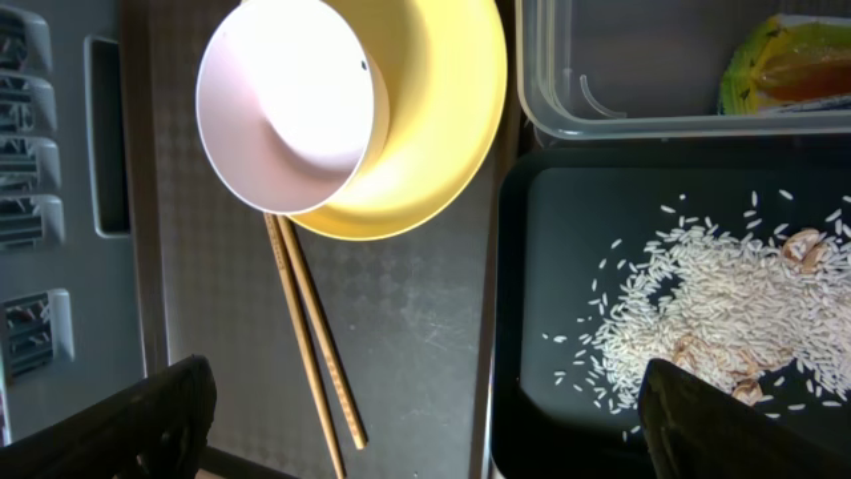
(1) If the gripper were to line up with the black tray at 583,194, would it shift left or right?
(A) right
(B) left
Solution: A
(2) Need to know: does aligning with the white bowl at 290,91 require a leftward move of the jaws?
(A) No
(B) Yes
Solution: B
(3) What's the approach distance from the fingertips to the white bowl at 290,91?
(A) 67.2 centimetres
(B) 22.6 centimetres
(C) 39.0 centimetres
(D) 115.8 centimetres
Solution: B
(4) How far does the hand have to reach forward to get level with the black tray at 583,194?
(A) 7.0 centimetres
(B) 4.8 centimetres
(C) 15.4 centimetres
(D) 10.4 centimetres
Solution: C
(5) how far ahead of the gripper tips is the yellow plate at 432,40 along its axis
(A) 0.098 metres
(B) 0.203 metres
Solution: B
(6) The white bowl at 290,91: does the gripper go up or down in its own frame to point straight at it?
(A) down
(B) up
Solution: B
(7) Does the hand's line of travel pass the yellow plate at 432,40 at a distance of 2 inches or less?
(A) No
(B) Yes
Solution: A
